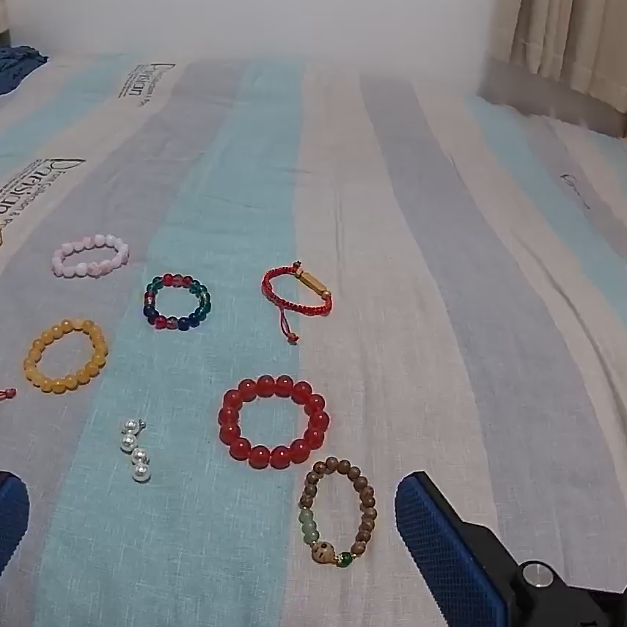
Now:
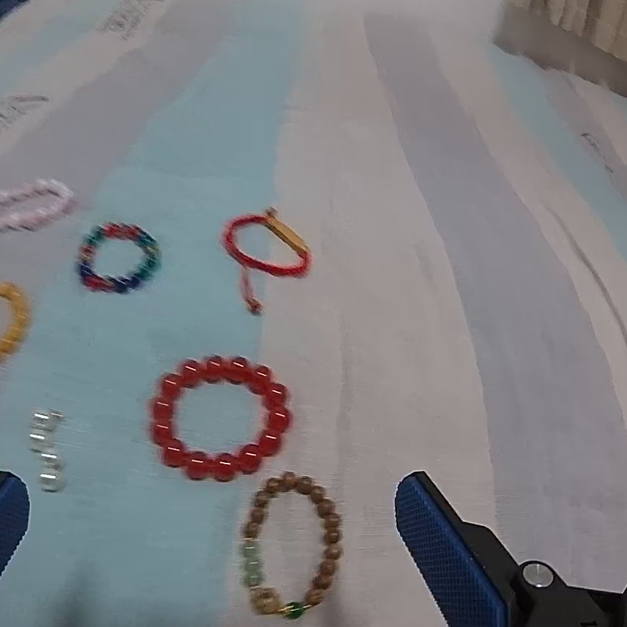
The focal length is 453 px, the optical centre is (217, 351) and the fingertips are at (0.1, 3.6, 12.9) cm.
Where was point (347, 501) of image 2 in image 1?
[376, 479]
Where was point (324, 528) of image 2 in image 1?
[361, 498]
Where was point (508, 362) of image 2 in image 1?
[492, 374]
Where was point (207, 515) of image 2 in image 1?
[271, 493]
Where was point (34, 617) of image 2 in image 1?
[134, 582]
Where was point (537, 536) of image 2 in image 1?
[523, 509]
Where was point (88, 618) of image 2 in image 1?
[182, 577]
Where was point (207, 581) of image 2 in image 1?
[276, 542]
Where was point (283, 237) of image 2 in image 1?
[309, 284]
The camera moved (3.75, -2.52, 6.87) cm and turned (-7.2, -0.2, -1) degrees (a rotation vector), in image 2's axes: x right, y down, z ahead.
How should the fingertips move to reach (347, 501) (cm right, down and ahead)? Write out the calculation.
Same point in image 1: (376, 479)
Lens distortion: noticeable, but triangulation still works here
With the camera's turn undone = (376, 479) rotated by (7.2, 0.2, 1) degrees = (372, 422)
Parallax in y = 422 - 501 = -79 px
Pixels from centre = 422 - 351 = 71 px
Depth = (focal length × move down - pixels from centre × move ahead) / parallax = (453 × (-2.52) - 71 × 6.87) / (-79) = (-1141.56 - 487.77) / (-79) = -1629.33 / (-79) = 20.6 cm
Right of the camera ≈ 6.4 cm
Down from the camera ≈ 7.3 cm
From the fingertips = (right, down, depth) - fingertips = (6.4, 7.3, 20.6) - (0.1, 3.6, 12.9) = (6.3, 3.7, 7.7) cm
Between the fingers? no
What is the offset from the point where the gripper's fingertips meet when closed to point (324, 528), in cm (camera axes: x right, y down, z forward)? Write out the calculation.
Same point in image 1: (361, 498)
Lens distortion: noticeable, but triangulation still works here
With the camera's turn undone = (361, 498) rotated by (7.2, 0.2, 1) degrees = (356, 440)
Parallax in y = 440 - 528 = -88 px
Pixels from centre = 440 - 351 = 89 px
Depth = (focal length × move down - pixels from centre × move ahead) / parallax = (453 × (-2.52) - 89 × 6.87) / (-88) = (-1141.56 - 611.43) / (-88) = -1752.99 / (-88) = 19.9 cm
Right of the camera ≈ 5.1 cm
Down from the camera ≈ 8.4 cm
From the fingertips = (right, down, depth) - fingertips = (5.1, 8.4, 19.9) - (0.1, 3.6, 12.9) = (5.0, 4.8, 7.0) cm
Between the fingers? no
